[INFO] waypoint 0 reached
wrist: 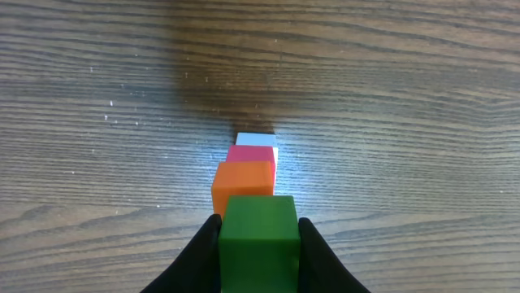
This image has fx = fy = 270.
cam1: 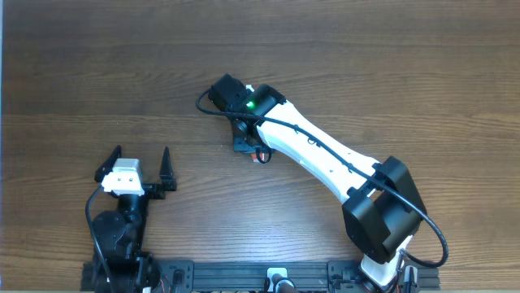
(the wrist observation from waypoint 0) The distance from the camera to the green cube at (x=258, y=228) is 85 millimeters.
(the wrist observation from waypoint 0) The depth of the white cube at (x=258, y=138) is 178 millimeters.
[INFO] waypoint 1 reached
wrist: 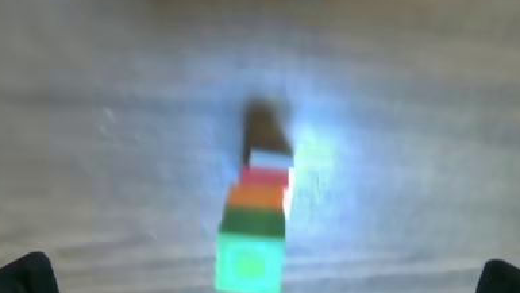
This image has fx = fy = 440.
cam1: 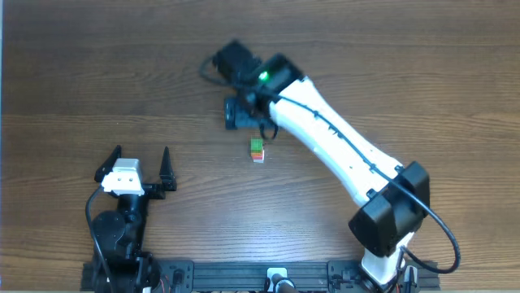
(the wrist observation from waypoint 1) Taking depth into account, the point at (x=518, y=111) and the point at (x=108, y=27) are 237 millimeters apart.
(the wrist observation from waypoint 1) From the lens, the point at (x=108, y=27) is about 248 millimeters away.
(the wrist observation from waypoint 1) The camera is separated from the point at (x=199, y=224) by 281 millimeters.
